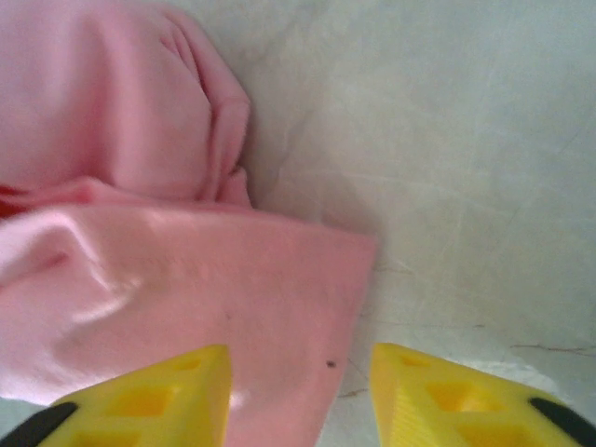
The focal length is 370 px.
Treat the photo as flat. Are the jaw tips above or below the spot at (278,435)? above
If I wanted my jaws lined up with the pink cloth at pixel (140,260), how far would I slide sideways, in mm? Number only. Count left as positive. +45
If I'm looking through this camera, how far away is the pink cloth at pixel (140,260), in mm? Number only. 103
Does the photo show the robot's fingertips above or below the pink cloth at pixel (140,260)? below
